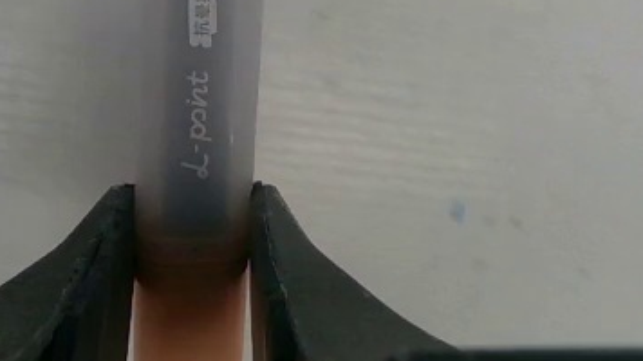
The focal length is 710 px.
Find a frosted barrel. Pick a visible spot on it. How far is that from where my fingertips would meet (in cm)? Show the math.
Where the fingertips would meet: pixel (198, 192), depth ≈ 14.8 cm
Frosted barrel: pixel (201, 71), depth ≈ 12.7 cm
Forward = object depth − fingertip depth = 12.7 − 14.8 = -2.1 cm
Right of the fingertips ≈ 0.2 cm
Down from the fingertips ≈ -2.5 cm
Straight-line distance = √(forward² + right² + down²) = √((-2.1)² + 0.2² + (-2.5)²) = 3.3 cm
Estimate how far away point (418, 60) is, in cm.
17.3
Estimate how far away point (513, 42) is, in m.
0.17
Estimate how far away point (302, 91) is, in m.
0.17
